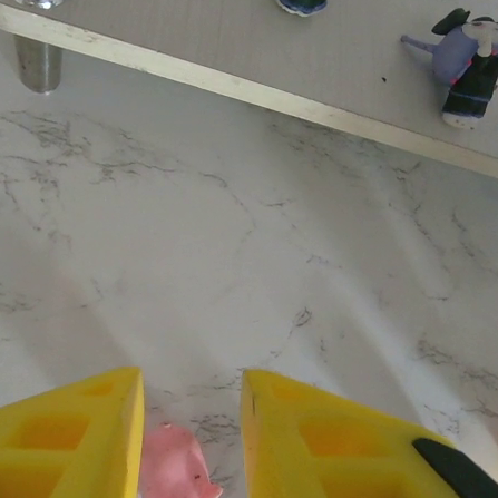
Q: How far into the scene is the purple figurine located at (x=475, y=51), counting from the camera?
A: It's 0.215 m away.
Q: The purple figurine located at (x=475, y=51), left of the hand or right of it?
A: The purple figurine located at (x=475, y=51)? right.
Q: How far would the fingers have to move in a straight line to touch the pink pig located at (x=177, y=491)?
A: About 0.116 m from the pink pig located at (x=177, y=491).
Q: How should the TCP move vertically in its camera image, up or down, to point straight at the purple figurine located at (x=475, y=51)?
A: Shift up, then it points at the purple figurine located at (x=475, y=51).
